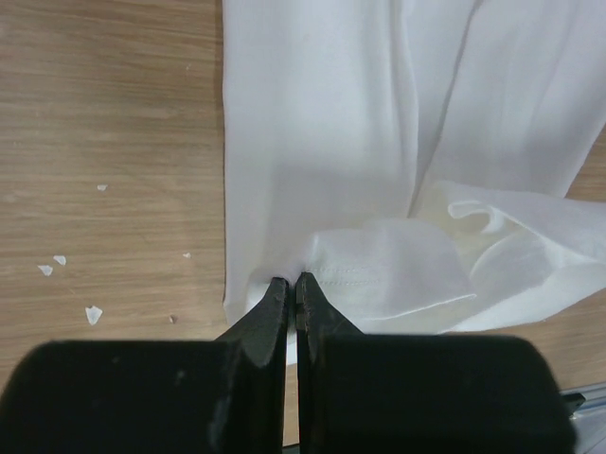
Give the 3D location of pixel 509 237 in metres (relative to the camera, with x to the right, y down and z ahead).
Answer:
(0.115, 0.005, 0.206)

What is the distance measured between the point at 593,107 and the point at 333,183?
0.563 ft

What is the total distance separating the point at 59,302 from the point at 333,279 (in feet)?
0.542

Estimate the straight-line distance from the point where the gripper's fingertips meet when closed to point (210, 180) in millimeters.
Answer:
77

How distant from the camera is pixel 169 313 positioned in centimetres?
24.1

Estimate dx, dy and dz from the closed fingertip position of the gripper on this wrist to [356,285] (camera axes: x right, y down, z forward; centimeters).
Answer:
(2.7, 0.7, 1.7)

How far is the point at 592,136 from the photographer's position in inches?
9.59

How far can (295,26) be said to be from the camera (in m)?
0.160

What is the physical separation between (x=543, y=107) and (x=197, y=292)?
0.784 feet

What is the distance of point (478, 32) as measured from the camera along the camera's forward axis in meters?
0.182

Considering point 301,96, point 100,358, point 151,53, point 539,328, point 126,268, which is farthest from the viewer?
point 539,328

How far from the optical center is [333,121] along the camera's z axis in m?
0.191

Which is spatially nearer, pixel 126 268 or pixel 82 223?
pixel 82 223

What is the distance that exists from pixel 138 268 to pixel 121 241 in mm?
21

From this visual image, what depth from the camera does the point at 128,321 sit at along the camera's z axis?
0.774ft

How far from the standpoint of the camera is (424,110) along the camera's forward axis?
199 millimetres

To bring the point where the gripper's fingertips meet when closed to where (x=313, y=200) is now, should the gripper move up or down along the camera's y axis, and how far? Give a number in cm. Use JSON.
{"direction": "up", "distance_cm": 3.5}

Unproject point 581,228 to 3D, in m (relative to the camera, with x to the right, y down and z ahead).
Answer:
(0.147, 0.000, 0.195)

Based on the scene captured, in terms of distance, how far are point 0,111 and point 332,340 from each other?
7.23 inches

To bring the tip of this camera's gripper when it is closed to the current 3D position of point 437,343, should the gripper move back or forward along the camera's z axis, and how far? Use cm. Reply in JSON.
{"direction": "back", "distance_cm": 11.5}

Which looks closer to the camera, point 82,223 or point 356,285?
point 356,285

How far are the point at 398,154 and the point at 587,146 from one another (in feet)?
0.467

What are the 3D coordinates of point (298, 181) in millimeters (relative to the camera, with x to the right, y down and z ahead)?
(-3, -27, 206)

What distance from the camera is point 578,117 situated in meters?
0.231

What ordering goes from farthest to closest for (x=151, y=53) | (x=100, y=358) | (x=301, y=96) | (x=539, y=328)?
(x=539, y=328) → (x=301, y=96) → (x=151, y=53) → (x=100, y=358)

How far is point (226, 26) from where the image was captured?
15.4cm

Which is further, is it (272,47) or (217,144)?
(217,144)
